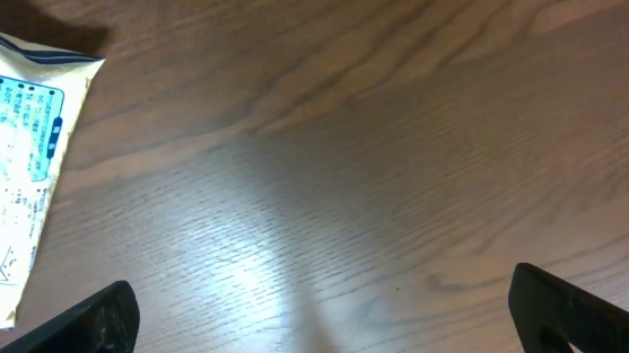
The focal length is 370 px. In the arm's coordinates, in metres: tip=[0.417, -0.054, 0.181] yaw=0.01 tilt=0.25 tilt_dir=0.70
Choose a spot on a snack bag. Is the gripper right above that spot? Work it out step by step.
Snack bag: at (11, 183)
Spot straight below the gripper: (266, 151)
Error right in the image: about -0.152 m
Error up in the image: about -0.005 m
Image right, in the arm's axes = (cos(yaw), sin(yaw)) = (cos(0.01), sin(0.01)) = (1.000, 0.010)
Image up, in the arm's axes = (-sin(yaw), cos(yaw)) = (-0.010, 1.000)
Move = error right * image right + error up * image up = -0.152 * (1.000, 0.010) + (-0.005) * (-0.010, 1.000) = (-0.152, -0.007) m
New position = tip + move = (0.417, -0.054) + (-0.152, -0.007) = (0.265, -0.061) m
Length of the move = sqrt((-0.152)^2 + (-0.007)^2) = 0.152 m
Lined up (within 0.02 m)? 0.152 >= 0.02, so no
